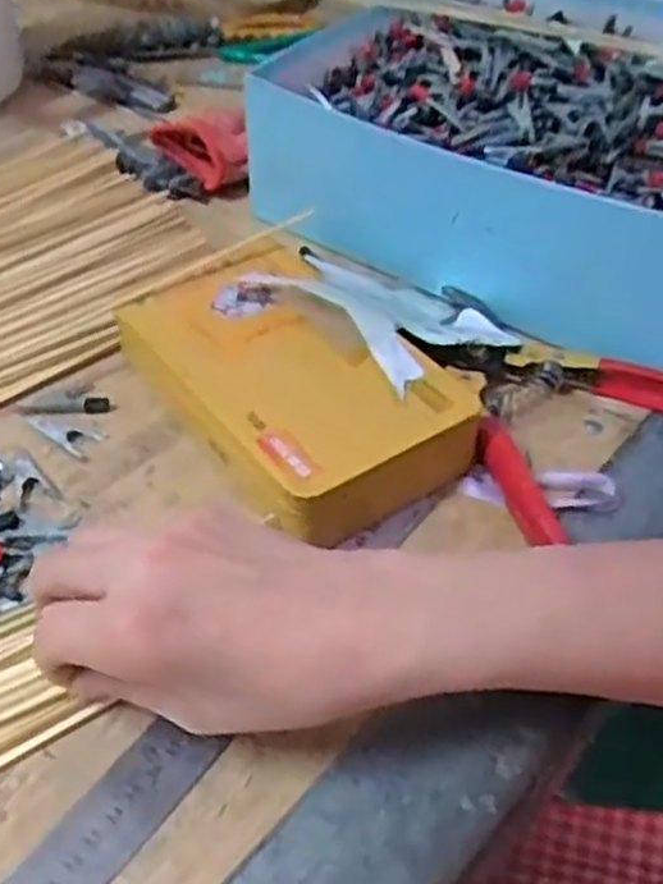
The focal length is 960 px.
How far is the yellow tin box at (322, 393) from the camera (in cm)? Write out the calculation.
Opposite edges: (211, 269), (413, 502)
True size ≈ 15.2 cm
Size in the image = √((413 − 211)² + (502 − 269)²) = 308 px
Distance from the camera = focal length × true size ÷ size in the image = 960 × 15.2 ÷ 308 = 47.4 cm
